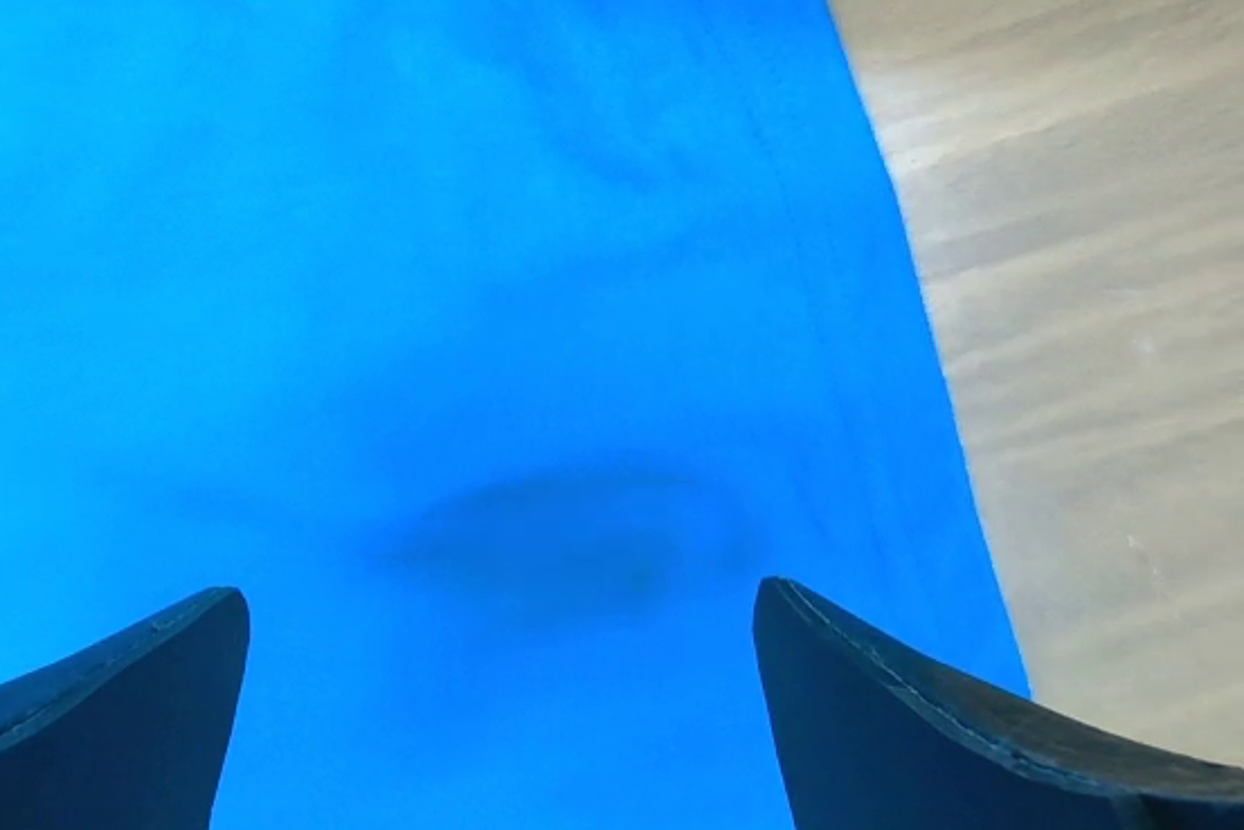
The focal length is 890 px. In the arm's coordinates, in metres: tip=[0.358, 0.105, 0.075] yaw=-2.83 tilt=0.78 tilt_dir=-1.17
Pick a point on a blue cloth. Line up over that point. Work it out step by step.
Blue cloth: at (442, 298)
Where the gripper would land: (523, 560)
Gap right in the image ≈ -0.016 m
Gap up in the image ≈ 0.055 m
Image right, in the arm's axes = (cos(yaw), sin(yaw)) = (cos(-2.83), sin(-2.83)) = (-0.952, -0.307)
Image up, in the arm's axes = (-sin(yaw), cos(yaw)) = (0.307, -0.952)
Move = gap right × image right + gap up × image up = -0.016 × (-0.952, -0.307) + 0.055 × (0.307, -0.952) = (0.032, -0.047) m
New position = tip + move = (0.358, 0.105) + (0.032, -0.047) = (0.390, 0.058) m
Length of the move = √(0.032² + (-0.047)²) = 0.057 m
Lined up to begin with (within 0.02 m)? 0.057 ≥ 0.02, so no
